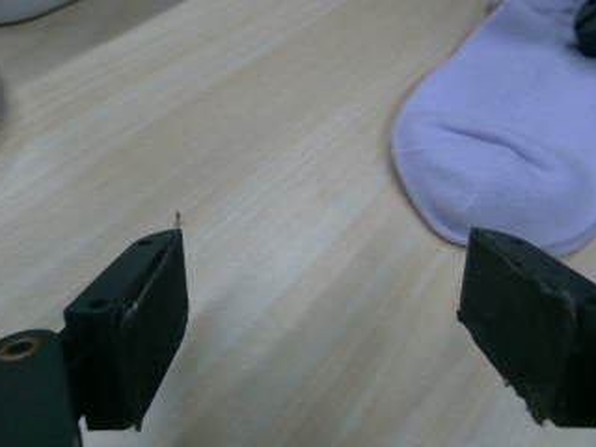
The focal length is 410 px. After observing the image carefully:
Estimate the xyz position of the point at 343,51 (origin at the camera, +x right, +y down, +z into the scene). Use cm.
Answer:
(2.1, -8.0, 18.7)

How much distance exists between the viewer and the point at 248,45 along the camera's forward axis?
0.591ft

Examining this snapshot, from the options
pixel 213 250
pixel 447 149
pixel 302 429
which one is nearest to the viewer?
pixel 302 429

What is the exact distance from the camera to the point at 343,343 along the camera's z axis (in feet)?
0.395

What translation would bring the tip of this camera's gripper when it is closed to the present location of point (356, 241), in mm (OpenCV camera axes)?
(11, -2, 24)

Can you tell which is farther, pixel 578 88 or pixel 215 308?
pixel 578 88

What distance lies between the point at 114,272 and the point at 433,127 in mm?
132

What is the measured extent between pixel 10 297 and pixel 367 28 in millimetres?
184

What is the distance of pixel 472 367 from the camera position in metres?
0.122

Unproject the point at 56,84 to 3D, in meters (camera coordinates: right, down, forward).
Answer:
(-0.094, -0.054, 0.155)

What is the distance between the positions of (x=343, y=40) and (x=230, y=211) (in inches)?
4.24

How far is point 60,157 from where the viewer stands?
0.457 ft

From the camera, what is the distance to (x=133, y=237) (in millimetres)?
128

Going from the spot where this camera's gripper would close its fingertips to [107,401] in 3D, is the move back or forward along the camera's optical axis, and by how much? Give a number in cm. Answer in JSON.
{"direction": "back", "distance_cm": 4.9}

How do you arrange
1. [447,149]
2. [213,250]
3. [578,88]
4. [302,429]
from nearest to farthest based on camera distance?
[302,429]
[213,250]
[447,149]
[578,88]

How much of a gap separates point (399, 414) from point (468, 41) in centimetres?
16.8

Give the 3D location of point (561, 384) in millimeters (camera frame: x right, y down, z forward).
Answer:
(43, 26, 66)

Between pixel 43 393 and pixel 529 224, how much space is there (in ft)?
0.499

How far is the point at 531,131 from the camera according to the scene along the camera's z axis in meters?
0.165

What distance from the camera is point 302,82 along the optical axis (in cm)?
17.3

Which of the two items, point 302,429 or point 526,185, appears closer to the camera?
point 302,429

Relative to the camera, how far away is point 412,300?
0.426ft

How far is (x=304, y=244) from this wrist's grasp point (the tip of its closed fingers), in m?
0.022

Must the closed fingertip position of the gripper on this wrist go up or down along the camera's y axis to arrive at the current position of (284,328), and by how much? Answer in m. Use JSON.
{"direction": "down", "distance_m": 0.024}

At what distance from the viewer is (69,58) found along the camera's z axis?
0.163m

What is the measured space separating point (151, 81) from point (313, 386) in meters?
0.131

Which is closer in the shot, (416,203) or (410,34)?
(416,203)
